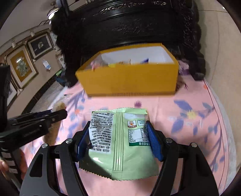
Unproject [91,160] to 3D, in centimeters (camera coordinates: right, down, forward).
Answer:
(-2.7, 6.0, 7.2)

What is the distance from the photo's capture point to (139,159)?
0.073m

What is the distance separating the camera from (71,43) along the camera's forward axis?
1.411ft

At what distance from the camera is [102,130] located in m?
0.099

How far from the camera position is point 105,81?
0.943ft

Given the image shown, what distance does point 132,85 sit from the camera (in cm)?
27.7

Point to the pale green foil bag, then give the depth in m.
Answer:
[119,143], 0.087 m

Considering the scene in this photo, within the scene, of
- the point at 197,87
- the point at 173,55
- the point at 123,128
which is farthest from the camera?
the point at 173,55

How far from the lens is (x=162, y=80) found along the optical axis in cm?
23.9

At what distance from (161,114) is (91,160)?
218 mm

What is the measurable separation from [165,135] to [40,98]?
3.554 m

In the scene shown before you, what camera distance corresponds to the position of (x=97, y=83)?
302 millimetres

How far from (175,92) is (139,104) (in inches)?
5.44

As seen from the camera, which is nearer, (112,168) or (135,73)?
(112,168)

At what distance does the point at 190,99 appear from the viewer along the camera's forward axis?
0.239 m

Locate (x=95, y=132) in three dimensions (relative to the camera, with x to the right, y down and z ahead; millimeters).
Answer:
(-27, 38, 96)

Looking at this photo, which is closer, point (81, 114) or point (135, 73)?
point (135, 73)

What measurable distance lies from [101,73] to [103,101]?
4.23 inches
